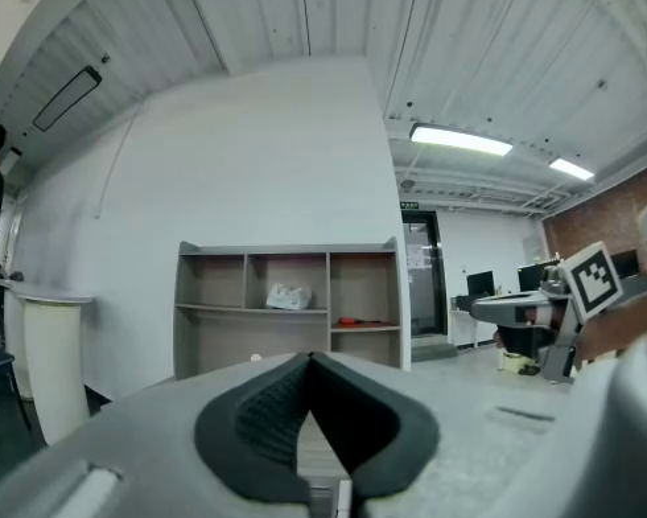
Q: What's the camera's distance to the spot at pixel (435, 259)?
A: 3.57 m.
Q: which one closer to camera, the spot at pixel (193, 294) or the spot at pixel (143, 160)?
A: The spot at pixel (193, 294).
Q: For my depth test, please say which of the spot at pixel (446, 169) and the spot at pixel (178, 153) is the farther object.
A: The spot at pixel (446, 169).
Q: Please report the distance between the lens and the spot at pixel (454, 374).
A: 2.20 m.
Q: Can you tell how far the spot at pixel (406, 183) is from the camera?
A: 2.54 m.
